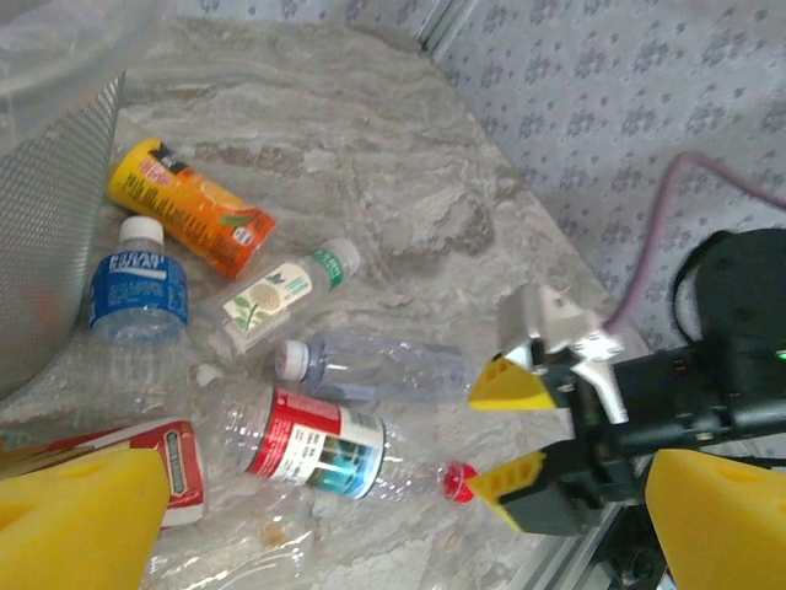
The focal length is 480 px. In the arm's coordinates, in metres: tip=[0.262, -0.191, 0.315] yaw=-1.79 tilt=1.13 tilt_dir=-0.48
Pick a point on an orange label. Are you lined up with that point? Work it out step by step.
Orange label: pixel (151, 183)
Where the gripper would land if lowered straight down: (184, 585)
Offset right in the image ≈ -0.100 m
Offset up in the image ≈ 0.266 m
Image right, in the arm's axes = (cos(yaw), sin(yaw)) = (cos(-1.79), sin(-1.79)) = (-0.217, -0.976)
Image up, in the arm's axes = (-sin(yaw), cos(yaw)) = (0.976, -0.217)
Move = offset right × image right + offset up × image up = -0.100 × (-0.217, -0.976) + 0.266 × (0.976, -0.217) = (0.281, 0.040) m
Goal = tip + move = (0.262, -0.191) + (0.281, 0.040) = (0.543, -0.151) m
Distance to move = √(0.281² + 0.040²) = 0.284 m
Lined up (within 0.02 m)? 0.284 ≥ 0.02, so no
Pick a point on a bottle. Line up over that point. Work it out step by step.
Bottle: pixel (339, 365)
Where the gripper would land if lowered straight down: (184, 585)
Offset right in the image ≈ 0.084 m
Offset up in the image ≈ 0.169 m
Image right, in the arm's axes = (cos(yaw), sin(yaw)) = (cos(-1.79), sin(-1.79)) = (-0.217, -0.976)
Image up, in the arm's axes = (-sin(yaw), cos(yaw)) = (0.976, -0.217)
Move = offset right × image right + offset up × image up = 0.084 × (-0.217, -0.976) + 0.169 × (0.976, -0.217) = (0.147, -0.119) m
Goal = tip + move = (0.262, -0.191) + (0.147, -0.119) = (0.409, -0.310) m
Distance to move = √(0.147² + (-0.119)²) = 0.189 m
Lined up to begin with (within 0.02 m)? 0.189 ≥ 0.02, so no
